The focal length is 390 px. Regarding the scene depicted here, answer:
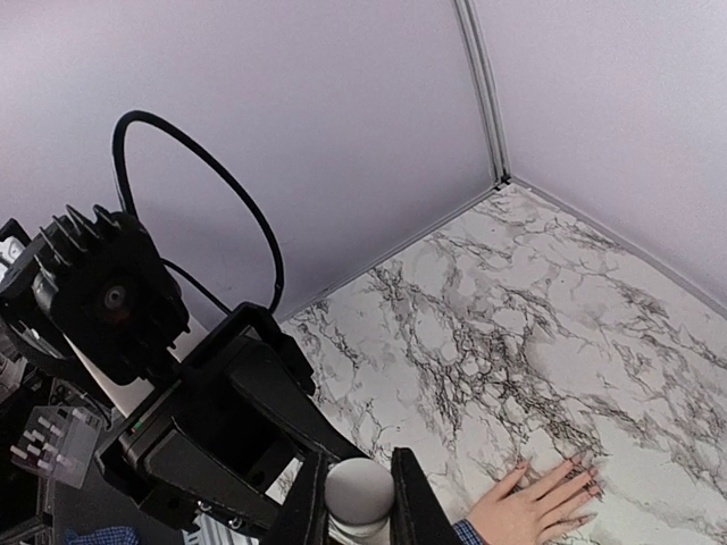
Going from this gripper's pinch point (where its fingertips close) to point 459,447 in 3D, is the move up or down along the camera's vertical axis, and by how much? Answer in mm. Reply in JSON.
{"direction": "down", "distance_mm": 170}

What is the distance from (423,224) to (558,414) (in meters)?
0.496

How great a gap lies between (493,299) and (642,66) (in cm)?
41.6

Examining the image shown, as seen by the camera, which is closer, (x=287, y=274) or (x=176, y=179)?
(x=176, y=179)

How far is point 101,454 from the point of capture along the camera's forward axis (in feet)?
0.390

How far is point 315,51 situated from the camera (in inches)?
22.04

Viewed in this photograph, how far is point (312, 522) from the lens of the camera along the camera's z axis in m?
0.061

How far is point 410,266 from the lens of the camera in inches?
27.93

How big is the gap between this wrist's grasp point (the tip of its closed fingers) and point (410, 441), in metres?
0.422

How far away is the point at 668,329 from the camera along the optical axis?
422 millimetres

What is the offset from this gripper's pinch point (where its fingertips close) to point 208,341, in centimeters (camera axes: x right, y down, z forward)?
(-6.3, -2.1, 6.5)

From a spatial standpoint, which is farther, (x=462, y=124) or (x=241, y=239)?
(x=462, y=124)

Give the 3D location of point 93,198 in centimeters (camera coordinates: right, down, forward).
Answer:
(-41.3, -11.4, 52.1)

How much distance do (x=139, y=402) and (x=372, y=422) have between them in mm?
423

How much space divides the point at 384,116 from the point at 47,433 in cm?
98.5

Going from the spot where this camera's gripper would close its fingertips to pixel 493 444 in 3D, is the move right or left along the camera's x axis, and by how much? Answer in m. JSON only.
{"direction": "right", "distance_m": 0.170}

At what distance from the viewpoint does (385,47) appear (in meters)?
0.601

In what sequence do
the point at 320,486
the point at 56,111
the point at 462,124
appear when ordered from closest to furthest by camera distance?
the point at 320,486
the point at 56,111
the point at 462,124

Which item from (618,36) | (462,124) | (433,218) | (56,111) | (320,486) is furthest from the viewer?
(433,218)

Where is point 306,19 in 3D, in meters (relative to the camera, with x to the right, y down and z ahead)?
(-0.075, -0.391, 0.526)

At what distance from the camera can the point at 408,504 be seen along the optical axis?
2.61 inches

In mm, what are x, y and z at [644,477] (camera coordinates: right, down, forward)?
(330, 236, 315)

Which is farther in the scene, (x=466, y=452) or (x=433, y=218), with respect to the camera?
(x=433, y=218)

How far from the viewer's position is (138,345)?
0.106m

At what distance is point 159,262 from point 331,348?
55.2 cm

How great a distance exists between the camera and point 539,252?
2.025 feet

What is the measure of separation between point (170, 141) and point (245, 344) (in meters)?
0.511
